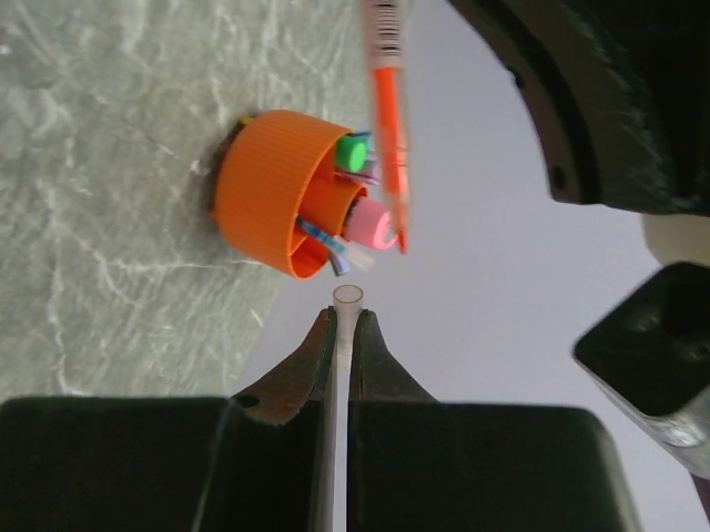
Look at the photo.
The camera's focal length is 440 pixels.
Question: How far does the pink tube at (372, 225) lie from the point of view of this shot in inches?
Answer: 15.2 inches.

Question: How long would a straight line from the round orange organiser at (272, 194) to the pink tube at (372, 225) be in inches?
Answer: 3.6 inches.

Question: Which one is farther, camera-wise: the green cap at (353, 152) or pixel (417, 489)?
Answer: The green cap at (353, 152).

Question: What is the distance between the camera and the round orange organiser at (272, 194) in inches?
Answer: 13.8 inches.

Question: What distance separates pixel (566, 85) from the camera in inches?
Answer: 4.2 inches.

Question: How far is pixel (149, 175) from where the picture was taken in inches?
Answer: 12.5 inches.

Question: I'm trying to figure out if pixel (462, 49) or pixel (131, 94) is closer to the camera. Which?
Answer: Pixel (131, 94).

